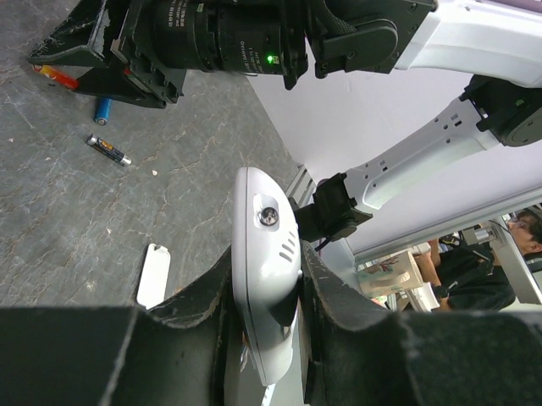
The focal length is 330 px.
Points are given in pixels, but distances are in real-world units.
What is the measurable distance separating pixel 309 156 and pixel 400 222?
0.292m

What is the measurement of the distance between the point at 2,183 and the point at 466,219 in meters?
0.864

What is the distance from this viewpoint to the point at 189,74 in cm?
52.5

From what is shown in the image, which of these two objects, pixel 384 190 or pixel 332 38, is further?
pixel 384 190

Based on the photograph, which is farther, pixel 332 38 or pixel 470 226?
pixel 470 226

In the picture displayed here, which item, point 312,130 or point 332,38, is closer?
point 332,38

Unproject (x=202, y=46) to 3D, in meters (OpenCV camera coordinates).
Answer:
(-0.054, -0.116, 0.242)

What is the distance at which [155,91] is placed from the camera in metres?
0.276

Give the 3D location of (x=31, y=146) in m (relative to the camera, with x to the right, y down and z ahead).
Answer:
(-0.190, -0.044, 0.255)

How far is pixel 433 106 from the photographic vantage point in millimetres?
730

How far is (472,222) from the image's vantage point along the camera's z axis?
794 mm

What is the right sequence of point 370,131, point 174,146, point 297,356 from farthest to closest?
point 370,131 → point 297,356 → point 174,146

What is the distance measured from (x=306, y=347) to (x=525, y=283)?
3.570 ft

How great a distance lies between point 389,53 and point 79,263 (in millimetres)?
278

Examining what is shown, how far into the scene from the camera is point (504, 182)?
2.493ft

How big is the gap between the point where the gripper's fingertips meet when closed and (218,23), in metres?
0.174

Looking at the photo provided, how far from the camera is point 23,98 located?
0.265 m

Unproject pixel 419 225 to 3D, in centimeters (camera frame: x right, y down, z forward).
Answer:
(36.6, 5.5, 84.5)

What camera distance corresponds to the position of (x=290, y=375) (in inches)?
16.82

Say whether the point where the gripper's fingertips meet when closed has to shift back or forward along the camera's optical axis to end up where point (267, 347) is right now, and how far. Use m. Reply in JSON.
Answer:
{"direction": "back", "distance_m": 0.039}

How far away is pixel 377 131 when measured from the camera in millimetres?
777

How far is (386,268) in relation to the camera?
81.6cm

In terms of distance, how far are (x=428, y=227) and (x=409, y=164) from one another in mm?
472

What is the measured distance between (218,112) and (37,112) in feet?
1.027

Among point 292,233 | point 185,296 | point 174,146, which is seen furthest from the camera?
point 174,146

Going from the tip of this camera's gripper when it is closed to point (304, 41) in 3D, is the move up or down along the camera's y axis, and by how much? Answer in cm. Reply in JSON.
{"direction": "up", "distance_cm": 13.9}

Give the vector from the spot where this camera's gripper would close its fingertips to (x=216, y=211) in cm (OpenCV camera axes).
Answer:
(-7.6, -1.0, 28.7)
